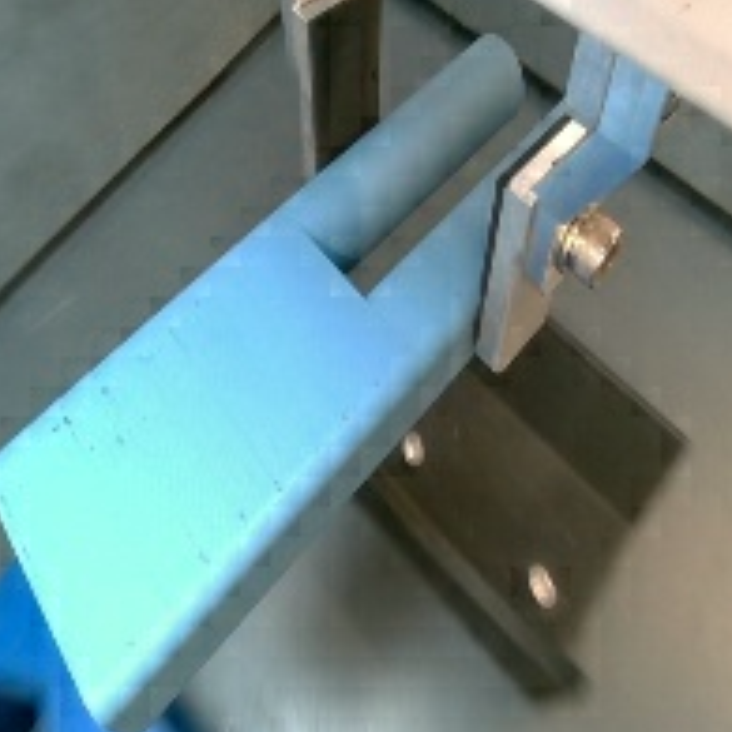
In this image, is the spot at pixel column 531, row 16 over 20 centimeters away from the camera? Yes.
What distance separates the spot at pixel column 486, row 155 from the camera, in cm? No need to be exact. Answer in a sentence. From the viewpoint of this photo, the spot at pixel column 486, row 155 is 36 centimeters away.
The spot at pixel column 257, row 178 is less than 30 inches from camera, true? Yes.
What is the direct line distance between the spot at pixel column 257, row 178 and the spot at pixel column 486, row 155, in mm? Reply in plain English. Straight-line distance, the spot at pixel column 257, row 178 to the spot at pixel column 486, row 155: 142 millimeters.
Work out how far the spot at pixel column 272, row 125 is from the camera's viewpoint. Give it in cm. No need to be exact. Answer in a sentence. From the viewpoint of this photo, the spot at pixel column 272, row 125 is 38 centimeters away.
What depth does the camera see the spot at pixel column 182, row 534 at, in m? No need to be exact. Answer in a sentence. The estimated depth of the spot at pixel column 182, row 534 from the camera is 0.11 meters.
